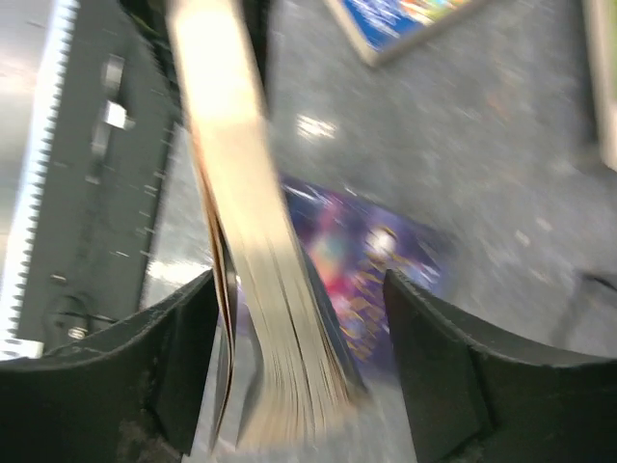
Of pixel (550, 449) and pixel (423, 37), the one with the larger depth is pixel (423, 37).
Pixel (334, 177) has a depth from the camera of 36.5 cm.
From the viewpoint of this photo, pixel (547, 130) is 36.8 cm away.
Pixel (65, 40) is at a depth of 36.2 cm.
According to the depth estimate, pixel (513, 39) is 36.9 cm from the camera.
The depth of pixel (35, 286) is 35.7 cm.
